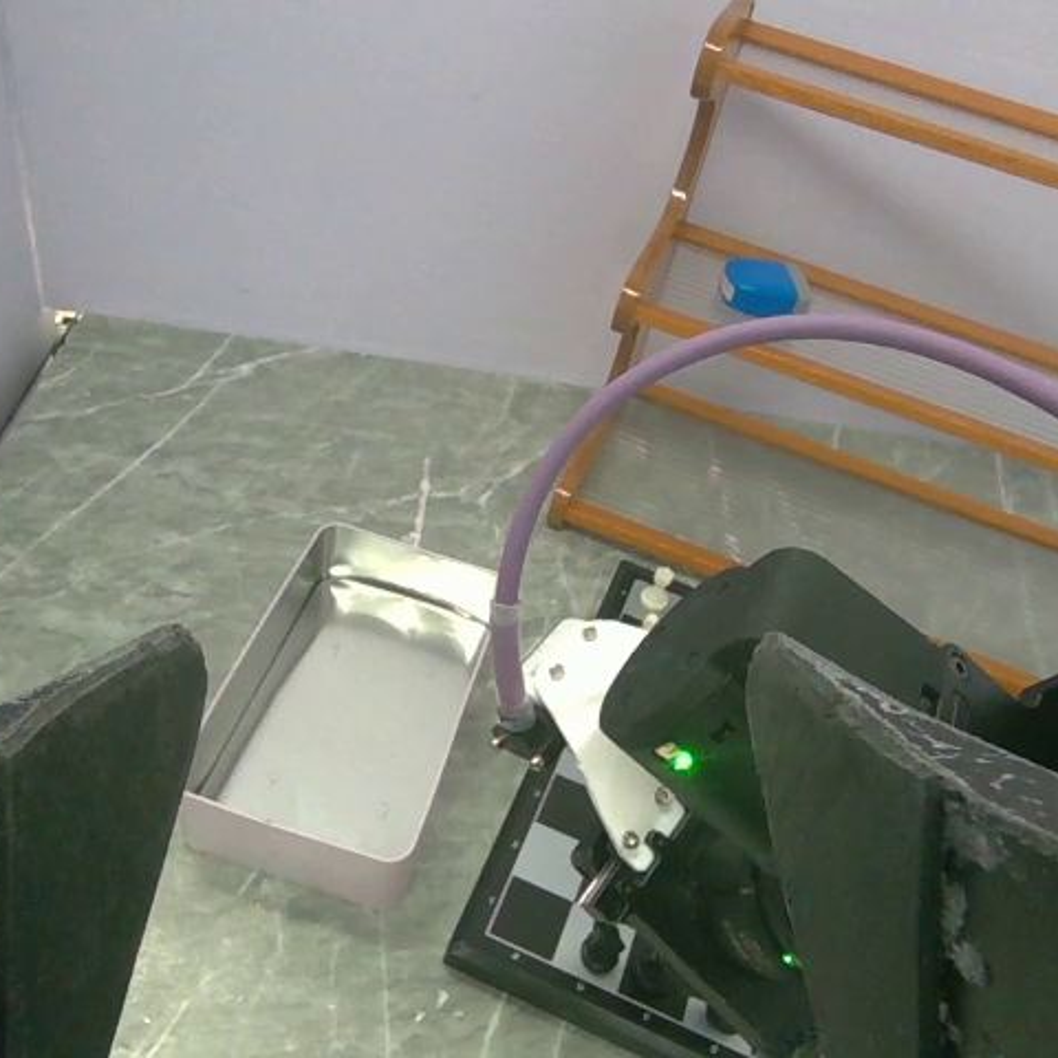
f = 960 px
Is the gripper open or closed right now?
The gripper is open, with its two jaws well apart.
How far into the scene is the shiny metal tray at 338,706, counting from the camera? Report lengths in inches.
20.8 inches
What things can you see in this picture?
Metal tray, chessboard with pieces, wooden rack, blue object, purple cable, black robot arm, gripper jaws
will need to grip the shiny metal tray at 338,706, how wide is it
Report lengths in inches.
4.9 inches
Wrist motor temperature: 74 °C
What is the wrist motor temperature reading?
74 °C
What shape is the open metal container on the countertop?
It is rectangular with rounded corners.
